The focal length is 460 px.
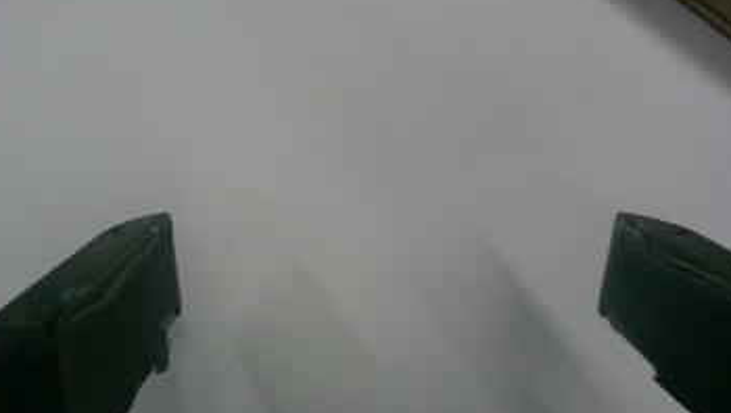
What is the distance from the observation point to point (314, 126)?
0.143 m

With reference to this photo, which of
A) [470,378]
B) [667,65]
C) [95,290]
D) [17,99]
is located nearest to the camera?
[95,290]

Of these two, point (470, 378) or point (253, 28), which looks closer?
point (470, 378)

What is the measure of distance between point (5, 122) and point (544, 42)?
183mm

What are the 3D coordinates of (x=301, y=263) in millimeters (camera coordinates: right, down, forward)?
(-17, 16, 123)

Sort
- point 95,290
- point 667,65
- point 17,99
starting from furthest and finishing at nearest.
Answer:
point 667,65, point 17,99, point 95,290

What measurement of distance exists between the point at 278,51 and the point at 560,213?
0.349ft

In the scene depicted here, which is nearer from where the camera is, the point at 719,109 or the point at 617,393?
the point at 617,393

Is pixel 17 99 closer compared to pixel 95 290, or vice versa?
pixel 95 290

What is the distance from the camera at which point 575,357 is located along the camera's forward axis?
4.58 inches

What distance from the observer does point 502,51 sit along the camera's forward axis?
163 mm

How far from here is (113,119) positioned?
14.0 centimetres

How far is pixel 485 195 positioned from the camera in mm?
136

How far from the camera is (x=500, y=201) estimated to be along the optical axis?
0.135 m

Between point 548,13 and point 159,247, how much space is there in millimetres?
162

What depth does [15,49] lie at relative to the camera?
0.152 metres

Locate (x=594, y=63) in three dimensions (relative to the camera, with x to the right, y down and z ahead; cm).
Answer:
(8.1, -5.1, 16.2)

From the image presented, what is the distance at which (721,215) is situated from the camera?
13.7 centimetres

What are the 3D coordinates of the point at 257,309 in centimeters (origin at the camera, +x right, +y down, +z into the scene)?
(-2.8, 2.7, 11.7)

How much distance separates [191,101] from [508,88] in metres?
0.105

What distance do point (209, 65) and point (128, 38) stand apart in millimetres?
33

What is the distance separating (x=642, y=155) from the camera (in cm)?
14.5
